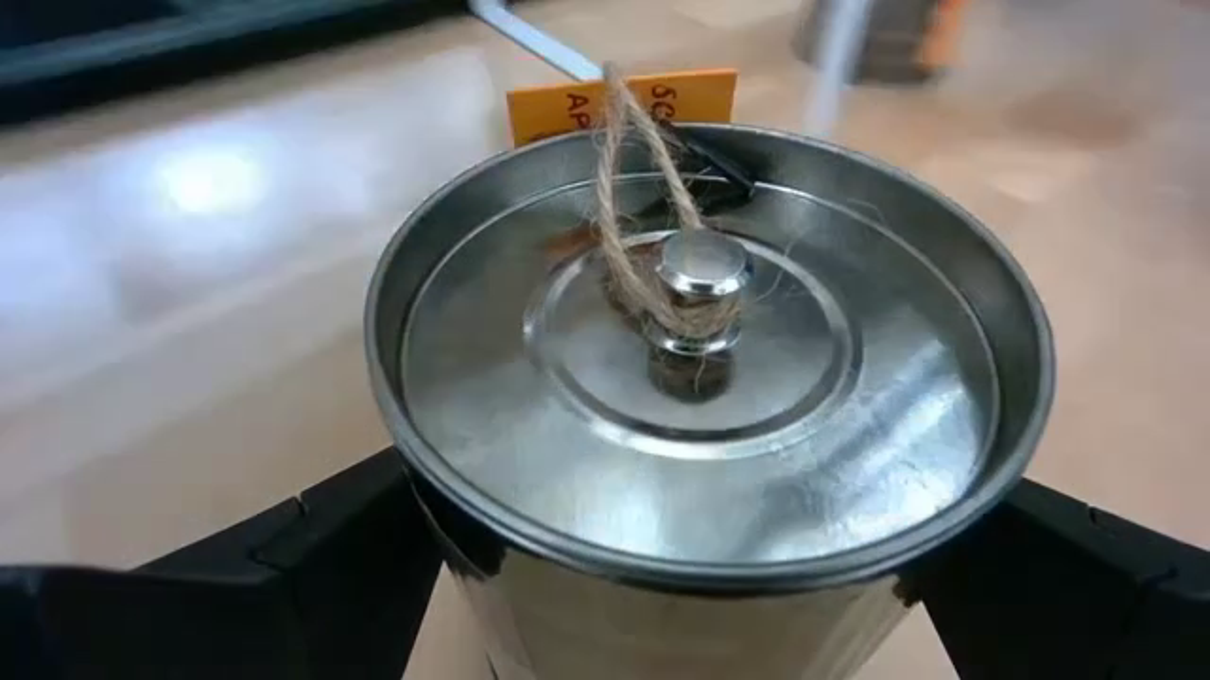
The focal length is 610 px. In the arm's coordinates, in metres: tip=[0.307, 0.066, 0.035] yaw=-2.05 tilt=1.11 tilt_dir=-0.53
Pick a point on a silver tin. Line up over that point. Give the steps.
Silver tin: at (704, 386)
Going straight down, the gripper lands at: (667, 453)
Gap right in the picture ≈ 0.001 m
Gap up in the picture ≈ -0.005 m, after correcting for the viewing angle (in raw pixels, the point is above the landing spot)
Picture right, in the arm's axes = (cos(yaw), sin(yaw)) = (cos(-2.05), sin(-2.05)) = (-0.461, -0.887)
Picture up, in the arm's axes = (-sin(yaw), cos(yaw)) = (0.887, -0.461)
Move = gap right × picture right + gap up × picture up = 0.001 × (-0.461, -0.887) + (-0.005) × (0.887, -0.461) = (-0.005, 0.001) m
New position = tip + move = (0.307, 0.066) + (-0.005, 0.001) = (0.302, 0.067) m
Distance to move = √((-0.005)² + 0.001²) = 0.005 m
Already lined up (within 0.02 m)? 0.005 < 0.02, so yes
